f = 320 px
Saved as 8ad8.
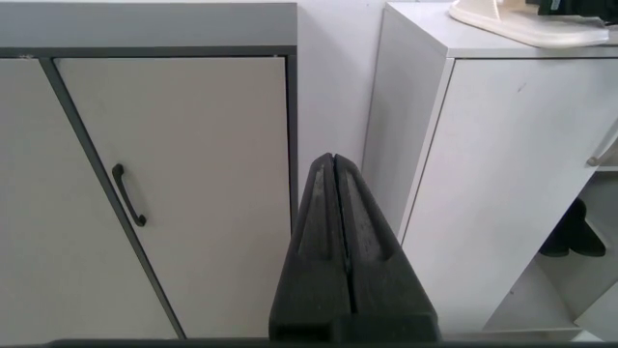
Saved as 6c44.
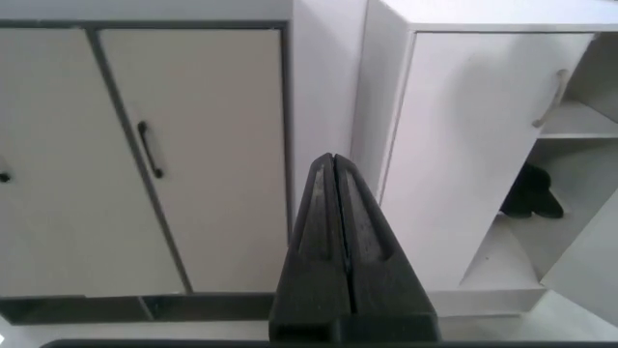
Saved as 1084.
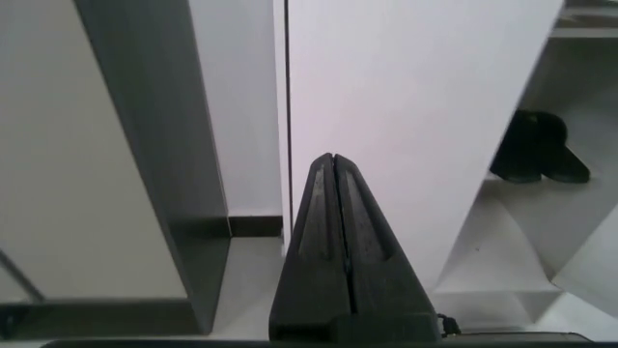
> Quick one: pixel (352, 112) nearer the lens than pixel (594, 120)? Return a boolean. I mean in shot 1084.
true
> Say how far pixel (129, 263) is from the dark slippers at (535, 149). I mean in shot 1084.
617 mm
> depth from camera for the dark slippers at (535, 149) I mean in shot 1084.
468 mm
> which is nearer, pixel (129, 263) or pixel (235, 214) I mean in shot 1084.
pixel (129, 263)
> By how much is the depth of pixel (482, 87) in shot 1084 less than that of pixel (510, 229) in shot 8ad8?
165 mm
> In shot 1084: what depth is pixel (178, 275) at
476 mm
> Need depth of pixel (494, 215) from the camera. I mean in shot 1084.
646 mm
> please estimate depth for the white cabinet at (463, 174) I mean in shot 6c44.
526 mm
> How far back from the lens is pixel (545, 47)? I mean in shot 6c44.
396 mm
